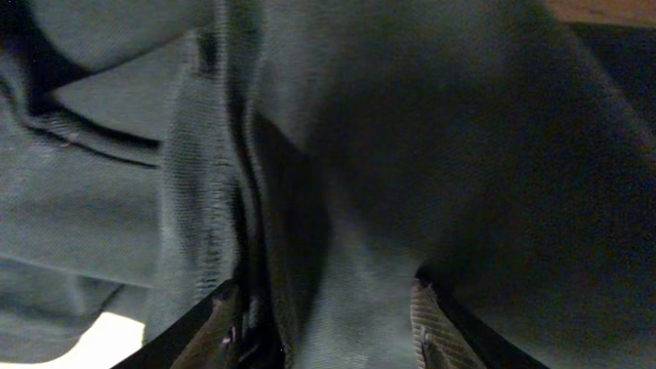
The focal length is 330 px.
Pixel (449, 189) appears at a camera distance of 9.0 cm.
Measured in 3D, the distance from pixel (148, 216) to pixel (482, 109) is 10.3 cm.
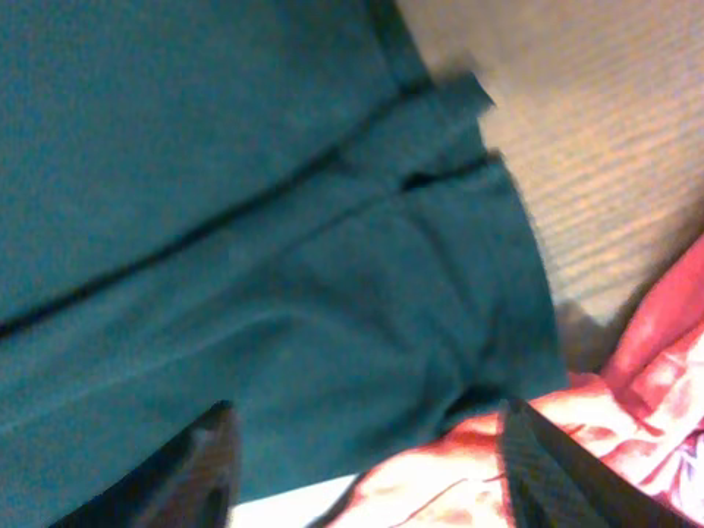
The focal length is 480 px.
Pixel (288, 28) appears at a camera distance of 17.8 cm.
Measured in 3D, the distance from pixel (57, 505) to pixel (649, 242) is 31.6 cm.
